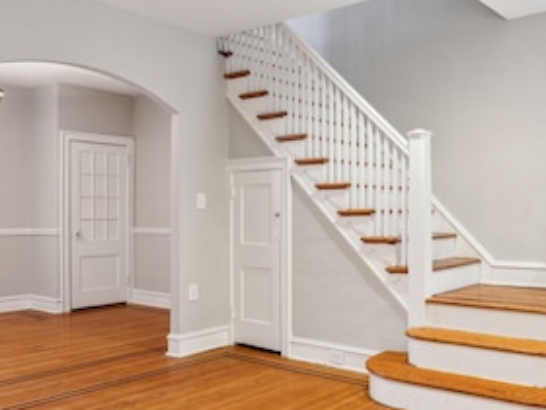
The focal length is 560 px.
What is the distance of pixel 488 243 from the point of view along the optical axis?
4393 mm

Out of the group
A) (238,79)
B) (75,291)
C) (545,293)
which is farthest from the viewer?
(75,291)

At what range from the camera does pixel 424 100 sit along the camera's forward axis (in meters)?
4.84

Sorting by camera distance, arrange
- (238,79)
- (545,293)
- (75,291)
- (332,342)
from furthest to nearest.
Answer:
(75,291)
(238,79)
(332,342)
(545,293)

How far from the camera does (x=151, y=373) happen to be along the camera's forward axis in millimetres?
4514

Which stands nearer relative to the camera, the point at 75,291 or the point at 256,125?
the point at 256,125

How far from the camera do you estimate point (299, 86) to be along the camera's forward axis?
15.8 ft

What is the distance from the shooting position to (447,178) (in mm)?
4656

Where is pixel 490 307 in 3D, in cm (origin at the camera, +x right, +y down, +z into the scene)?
(138, 65, 336)

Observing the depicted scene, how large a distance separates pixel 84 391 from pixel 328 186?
85.8 inches

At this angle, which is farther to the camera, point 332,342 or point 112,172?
point 112,172

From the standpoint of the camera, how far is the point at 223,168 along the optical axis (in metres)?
5.32

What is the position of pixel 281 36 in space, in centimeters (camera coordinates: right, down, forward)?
(11, -145, 495)

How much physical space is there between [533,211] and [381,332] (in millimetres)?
1523

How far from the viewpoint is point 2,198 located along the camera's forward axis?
762 cm

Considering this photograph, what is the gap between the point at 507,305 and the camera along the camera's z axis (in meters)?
3.32

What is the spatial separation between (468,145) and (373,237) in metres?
1.25

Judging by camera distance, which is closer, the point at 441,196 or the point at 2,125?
the point at 441,196

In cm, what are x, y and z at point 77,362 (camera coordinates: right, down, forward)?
(-149, 126, 496)

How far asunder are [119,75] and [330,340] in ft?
8.53

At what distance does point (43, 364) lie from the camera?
4.96m

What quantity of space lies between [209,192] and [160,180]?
260cm

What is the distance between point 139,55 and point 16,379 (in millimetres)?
2541
